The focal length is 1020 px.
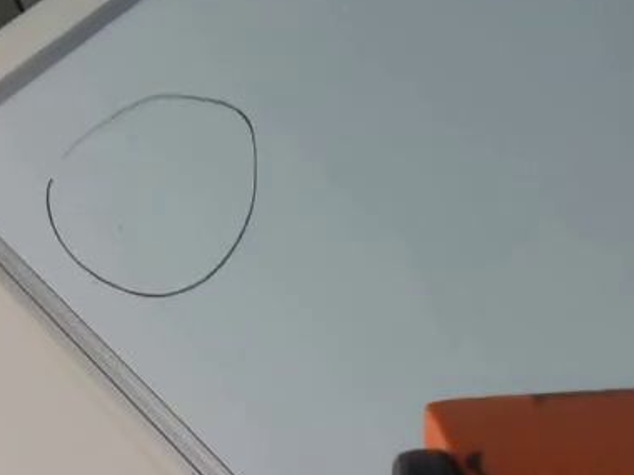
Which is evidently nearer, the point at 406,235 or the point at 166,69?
the point at 406,235

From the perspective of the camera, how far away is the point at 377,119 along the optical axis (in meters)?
0.561

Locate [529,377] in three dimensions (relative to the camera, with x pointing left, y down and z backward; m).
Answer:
(-0.095, 0.063, -0.462)

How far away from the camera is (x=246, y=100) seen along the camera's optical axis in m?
0.586

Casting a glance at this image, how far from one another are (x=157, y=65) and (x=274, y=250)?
0.527 ft

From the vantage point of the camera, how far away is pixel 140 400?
49.0 centimetres

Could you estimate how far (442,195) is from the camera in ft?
1.725

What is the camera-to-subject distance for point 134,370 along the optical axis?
0.499 meters

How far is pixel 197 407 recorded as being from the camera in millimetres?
481

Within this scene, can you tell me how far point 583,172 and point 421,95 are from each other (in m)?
0.100

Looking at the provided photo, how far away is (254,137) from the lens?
0.569 meters

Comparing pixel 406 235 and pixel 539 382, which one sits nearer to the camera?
pixel 539 382

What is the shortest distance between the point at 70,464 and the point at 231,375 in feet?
0.278

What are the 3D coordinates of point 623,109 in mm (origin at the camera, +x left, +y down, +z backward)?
(-160, -67, -538)

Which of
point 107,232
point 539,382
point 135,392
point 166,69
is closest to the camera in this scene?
point 539,382

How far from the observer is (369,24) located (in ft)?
1.981

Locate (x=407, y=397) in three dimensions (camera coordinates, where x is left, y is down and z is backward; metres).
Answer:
(-0.041, 0.073, -0.467)

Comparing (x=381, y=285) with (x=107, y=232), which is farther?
(x=107, y=232)

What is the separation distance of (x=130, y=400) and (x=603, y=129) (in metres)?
0.276

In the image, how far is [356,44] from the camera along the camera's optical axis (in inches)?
23.47

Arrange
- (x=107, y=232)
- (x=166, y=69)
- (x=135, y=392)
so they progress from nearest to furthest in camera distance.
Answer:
1. (x=135, y=392)
2. (x=107, y=232)
3. (x=166, y=69)

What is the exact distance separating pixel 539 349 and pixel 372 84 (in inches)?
7.40

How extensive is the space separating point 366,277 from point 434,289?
0.113 feet
